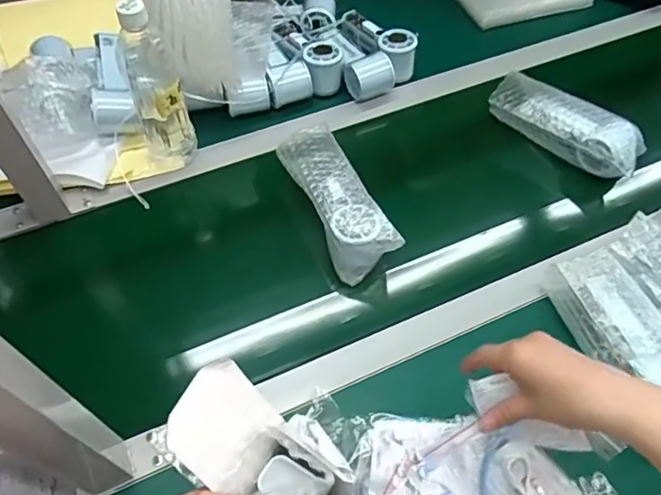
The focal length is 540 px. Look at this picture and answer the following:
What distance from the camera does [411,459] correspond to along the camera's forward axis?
50.0cm

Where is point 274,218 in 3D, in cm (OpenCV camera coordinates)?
(-10.0, -5.2, 96.3)

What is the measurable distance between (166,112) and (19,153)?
0.543 ft

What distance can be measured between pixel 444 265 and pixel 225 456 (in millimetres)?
408

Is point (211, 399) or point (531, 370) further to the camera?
point (531, 370)

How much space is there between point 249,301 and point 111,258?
28.1cm

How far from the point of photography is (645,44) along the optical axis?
0.986 m

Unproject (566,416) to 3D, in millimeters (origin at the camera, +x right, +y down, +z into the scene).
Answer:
(164, 117, 375)

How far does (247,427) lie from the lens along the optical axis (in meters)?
0.361

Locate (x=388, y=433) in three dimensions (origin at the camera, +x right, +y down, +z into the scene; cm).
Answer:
(5.6, 18.0, 52.5)

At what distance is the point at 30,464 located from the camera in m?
0.437

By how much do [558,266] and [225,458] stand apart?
0.411 metres

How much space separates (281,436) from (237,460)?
0.032 meters

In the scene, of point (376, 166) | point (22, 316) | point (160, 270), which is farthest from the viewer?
point (376, 166)

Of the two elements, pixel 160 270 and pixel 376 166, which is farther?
pixel 376 166

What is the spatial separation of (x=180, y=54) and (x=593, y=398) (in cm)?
58.6

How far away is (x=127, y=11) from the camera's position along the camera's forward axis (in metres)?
0.557

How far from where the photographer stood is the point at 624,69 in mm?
1032

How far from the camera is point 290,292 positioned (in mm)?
1054

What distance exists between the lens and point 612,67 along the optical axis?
104.7 cm

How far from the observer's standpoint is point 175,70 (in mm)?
678

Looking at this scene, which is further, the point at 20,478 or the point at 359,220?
the point at 359,220

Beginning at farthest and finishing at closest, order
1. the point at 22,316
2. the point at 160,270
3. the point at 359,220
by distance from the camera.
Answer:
the point at 160,270 > the point at 22,316 > the point at 359,220
